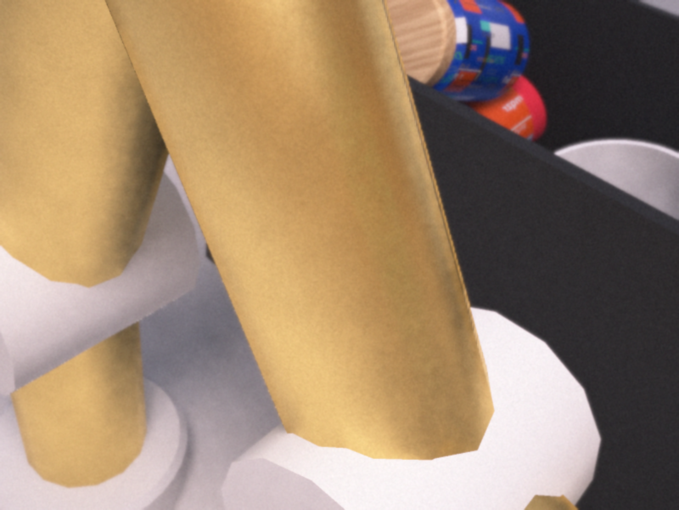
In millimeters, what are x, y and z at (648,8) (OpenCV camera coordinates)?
(216, -171, 488)

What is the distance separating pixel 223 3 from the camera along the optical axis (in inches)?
5.37

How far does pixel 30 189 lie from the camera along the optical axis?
0.723ft

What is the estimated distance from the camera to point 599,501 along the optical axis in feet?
1.168

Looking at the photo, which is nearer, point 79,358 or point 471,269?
point 79,358

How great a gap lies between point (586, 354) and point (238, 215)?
22.6 cm

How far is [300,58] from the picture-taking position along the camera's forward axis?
141mm

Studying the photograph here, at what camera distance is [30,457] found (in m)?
0.356

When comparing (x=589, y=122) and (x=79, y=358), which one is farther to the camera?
(x=589, y=122)

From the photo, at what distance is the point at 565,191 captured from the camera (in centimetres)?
30.2

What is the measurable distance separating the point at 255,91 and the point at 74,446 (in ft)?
0.838

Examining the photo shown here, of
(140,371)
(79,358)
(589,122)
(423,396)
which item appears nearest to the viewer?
(423,396)

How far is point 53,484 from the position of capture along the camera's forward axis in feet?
1.171

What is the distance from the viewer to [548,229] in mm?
315

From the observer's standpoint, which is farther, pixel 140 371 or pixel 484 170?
pixel 140 371

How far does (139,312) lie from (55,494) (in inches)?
4.90

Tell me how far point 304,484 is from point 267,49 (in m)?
0.104

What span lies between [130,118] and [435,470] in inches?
5.05

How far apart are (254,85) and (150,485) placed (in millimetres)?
282

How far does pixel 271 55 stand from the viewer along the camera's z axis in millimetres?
141

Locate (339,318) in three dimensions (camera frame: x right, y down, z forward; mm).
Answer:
(0, 15, 163)

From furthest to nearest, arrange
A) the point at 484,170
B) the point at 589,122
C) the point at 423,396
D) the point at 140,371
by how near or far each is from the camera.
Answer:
1. the point at 589,122
2. the point at 140,371
3. the point at 484,170
4. the point at 423,396

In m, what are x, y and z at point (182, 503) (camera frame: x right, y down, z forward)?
(-0.089, 0.141, 0.396)
